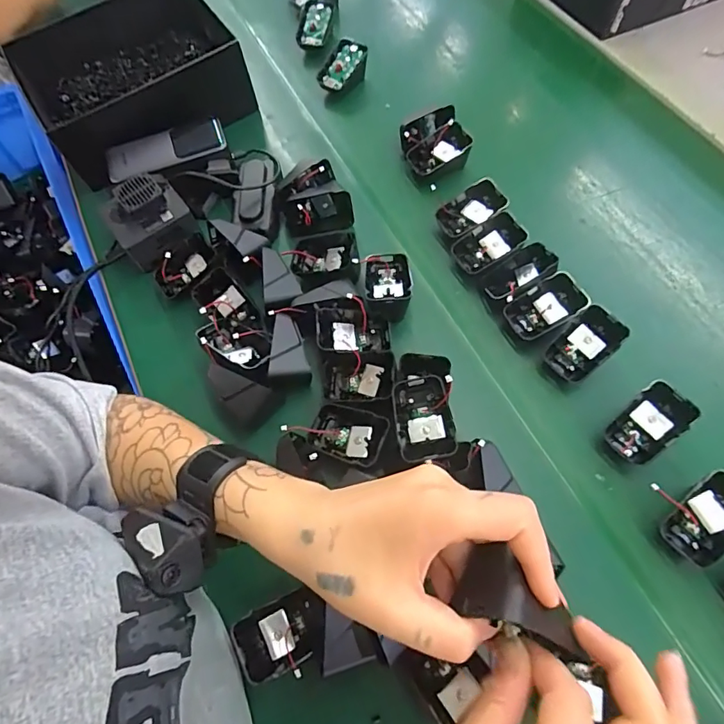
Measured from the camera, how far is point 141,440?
31.9cm

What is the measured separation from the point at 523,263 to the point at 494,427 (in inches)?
6.73

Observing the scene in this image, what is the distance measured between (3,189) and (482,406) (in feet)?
2.62

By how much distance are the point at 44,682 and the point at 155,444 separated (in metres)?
0.15

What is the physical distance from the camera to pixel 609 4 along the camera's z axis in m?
0.62

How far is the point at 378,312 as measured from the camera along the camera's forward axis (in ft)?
1.45

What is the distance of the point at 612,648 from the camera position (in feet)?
0.70

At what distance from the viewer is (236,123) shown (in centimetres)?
60.6

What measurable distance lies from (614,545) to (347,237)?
0.36m

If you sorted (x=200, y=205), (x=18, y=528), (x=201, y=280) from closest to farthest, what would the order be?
(x=18, y=528) → (x=201, y=280) → (x=200, y=205)

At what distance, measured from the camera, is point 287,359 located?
1.374ft

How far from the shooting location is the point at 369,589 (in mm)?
217

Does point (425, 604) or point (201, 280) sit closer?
point (425, 604)

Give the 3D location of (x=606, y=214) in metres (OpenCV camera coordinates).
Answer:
(0.273, -0.165, 0.529)

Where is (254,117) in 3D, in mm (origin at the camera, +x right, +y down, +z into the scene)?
(-138, -313, 607)

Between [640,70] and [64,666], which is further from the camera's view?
[640,70]

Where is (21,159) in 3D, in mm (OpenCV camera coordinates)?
(-557, -332, 774)

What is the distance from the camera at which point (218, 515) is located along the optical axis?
276mm

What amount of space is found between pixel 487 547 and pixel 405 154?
0.46 m

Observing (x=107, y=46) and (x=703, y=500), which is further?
(x=107, y=46)

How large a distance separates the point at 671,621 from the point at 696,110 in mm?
587

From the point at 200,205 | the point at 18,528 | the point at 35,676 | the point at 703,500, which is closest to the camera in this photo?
the point at 35,676

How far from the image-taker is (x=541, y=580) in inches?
8.41
